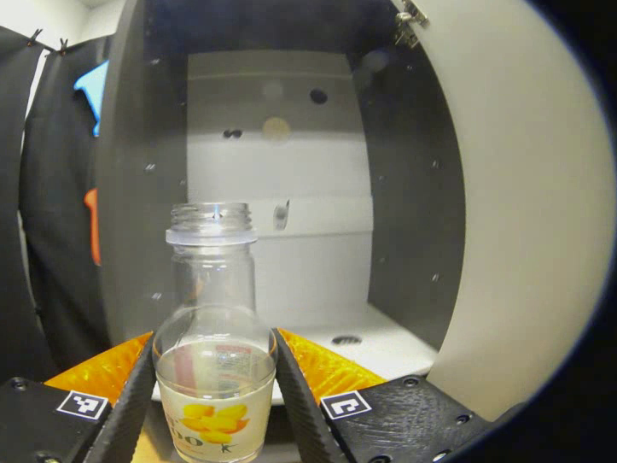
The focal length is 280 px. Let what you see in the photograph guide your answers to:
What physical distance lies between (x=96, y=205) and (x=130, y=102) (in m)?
0.12

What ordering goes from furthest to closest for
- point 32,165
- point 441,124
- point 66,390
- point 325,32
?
1. point 32,165
2. point 325,32
3. point 441,124
4. point 66,390

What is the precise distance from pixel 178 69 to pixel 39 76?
0.69 meters

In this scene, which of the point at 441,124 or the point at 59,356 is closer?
the point at 441,124

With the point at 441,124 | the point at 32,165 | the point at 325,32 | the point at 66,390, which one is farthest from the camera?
the point at 32,165

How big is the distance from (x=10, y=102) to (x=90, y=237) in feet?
1.84

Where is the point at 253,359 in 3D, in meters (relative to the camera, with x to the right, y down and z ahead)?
(-0.020, 0.064, 0.106)

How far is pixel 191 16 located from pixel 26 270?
866 mm

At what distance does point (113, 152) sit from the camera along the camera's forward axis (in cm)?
16.6

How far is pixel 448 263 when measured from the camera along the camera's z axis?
0.29 m

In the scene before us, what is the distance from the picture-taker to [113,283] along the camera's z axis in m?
0.17

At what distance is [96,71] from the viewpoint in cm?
50.2

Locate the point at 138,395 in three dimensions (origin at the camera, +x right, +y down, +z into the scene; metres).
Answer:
(-0.060, 0.079, 0.075)

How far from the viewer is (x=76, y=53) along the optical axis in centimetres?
46.4

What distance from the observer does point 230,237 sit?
107 millimetres

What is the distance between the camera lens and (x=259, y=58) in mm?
431

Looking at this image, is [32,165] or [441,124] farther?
[32,165]

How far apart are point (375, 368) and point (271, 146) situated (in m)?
0.41

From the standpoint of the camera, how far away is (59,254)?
1.679 ft

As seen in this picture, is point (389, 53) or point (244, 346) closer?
point (244, 346)

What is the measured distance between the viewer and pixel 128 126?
18.8cm

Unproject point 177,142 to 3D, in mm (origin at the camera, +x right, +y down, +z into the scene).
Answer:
(-189, -153, 353)

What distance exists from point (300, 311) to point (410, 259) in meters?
0.23
